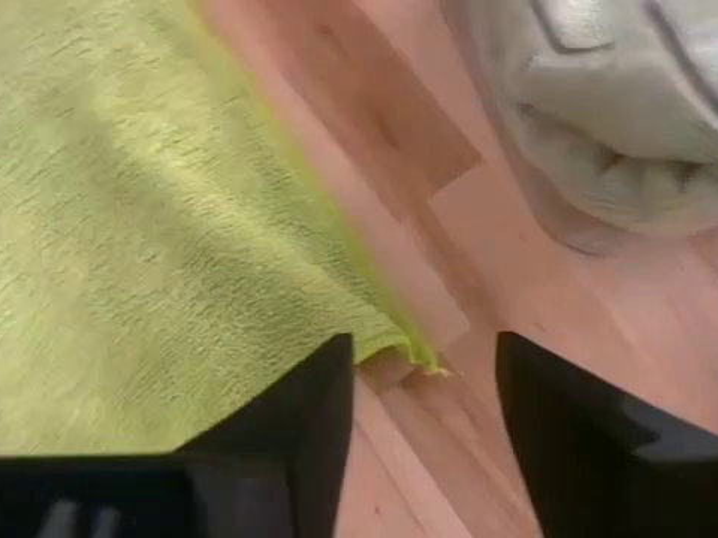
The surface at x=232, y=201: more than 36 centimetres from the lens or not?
No.
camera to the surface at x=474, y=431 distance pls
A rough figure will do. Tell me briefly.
It's about 17 centimetres away.
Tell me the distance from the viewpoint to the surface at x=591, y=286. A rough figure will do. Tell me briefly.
It's 18 centimetres away.
